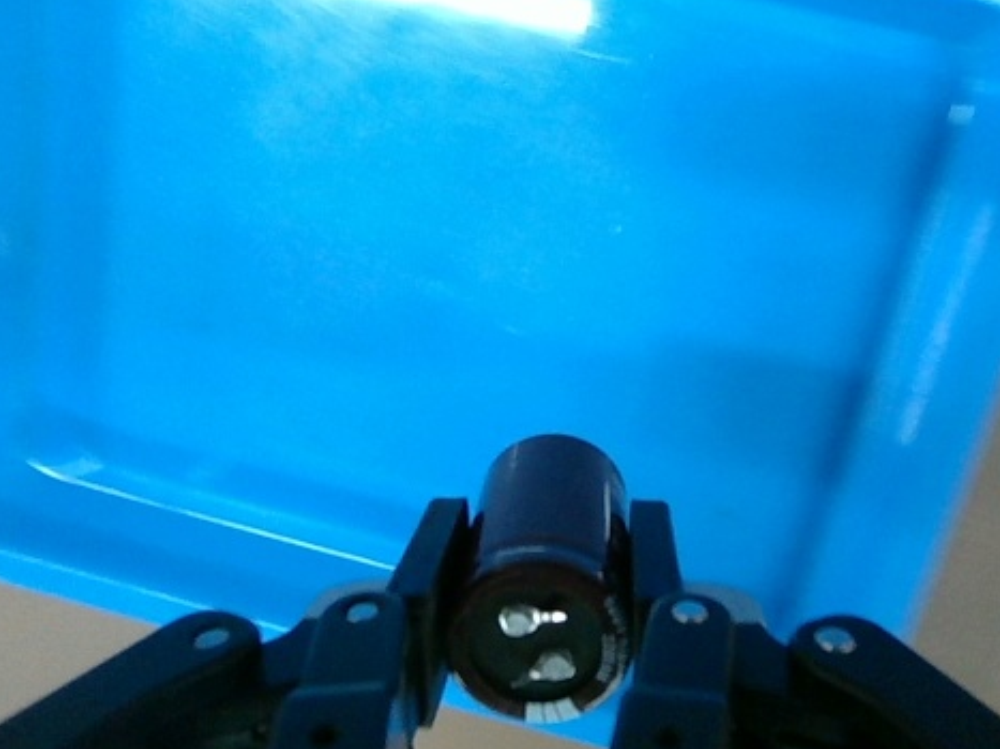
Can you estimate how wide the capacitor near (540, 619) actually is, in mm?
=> The true width of the capacitor near (540, 619) is 24 millimetres.
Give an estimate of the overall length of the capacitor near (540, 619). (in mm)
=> The span of the capacitor near (540, 619) along its longest direction is 49 millimetres.
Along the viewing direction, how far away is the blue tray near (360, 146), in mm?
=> The distance from the camera to the blue tray near (360, 146) is 260 millimetres.
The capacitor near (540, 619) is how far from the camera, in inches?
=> The z-distance from the camera to the capacitor near (540, 619) is 4.9 inches.
